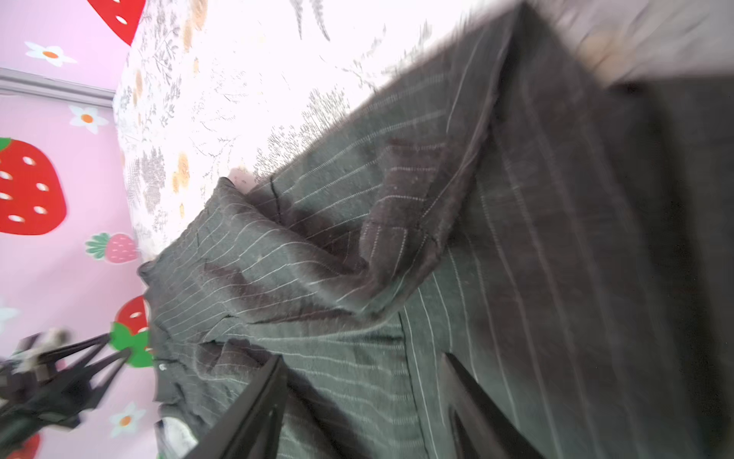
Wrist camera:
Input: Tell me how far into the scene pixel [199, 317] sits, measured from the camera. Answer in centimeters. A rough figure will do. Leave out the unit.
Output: 31
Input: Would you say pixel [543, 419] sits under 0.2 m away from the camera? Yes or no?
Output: Yes.
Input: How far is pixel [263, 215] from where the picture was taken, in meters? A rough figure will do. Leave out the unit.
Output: 0.20
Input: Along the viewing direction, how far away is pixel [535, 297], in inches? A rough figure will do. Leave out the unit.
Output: 4
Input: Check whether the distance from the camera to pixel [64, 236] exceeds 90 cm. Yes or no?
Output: No.
